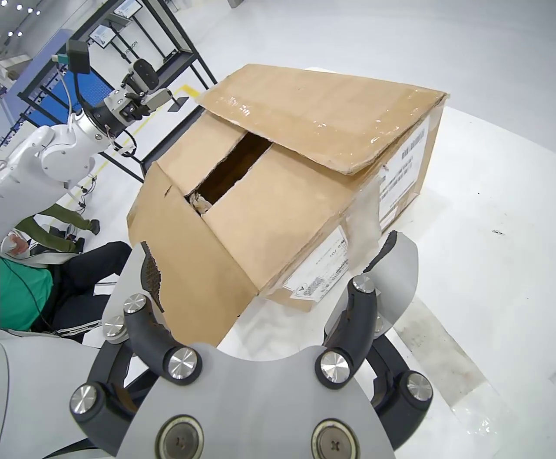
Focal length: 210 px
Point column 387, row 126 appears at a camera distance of 0.171 m.
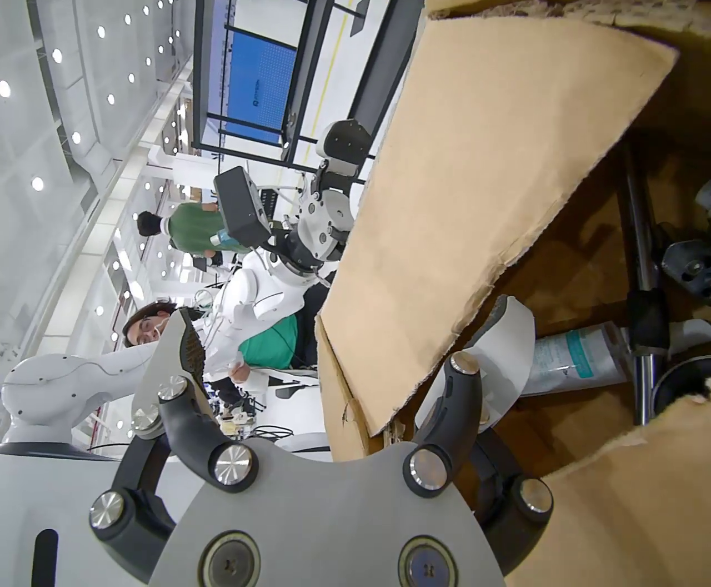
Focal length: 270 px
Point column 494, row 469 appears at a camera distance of 0.077 m.
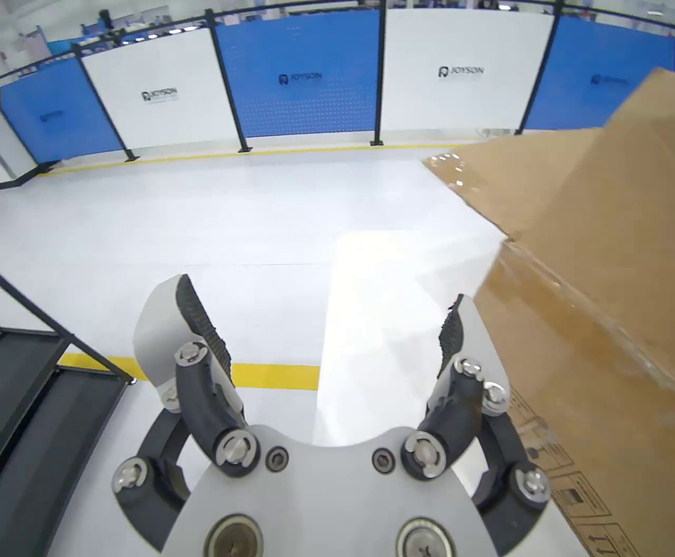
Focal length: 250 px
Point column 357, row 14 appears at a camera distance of 1.930 m.
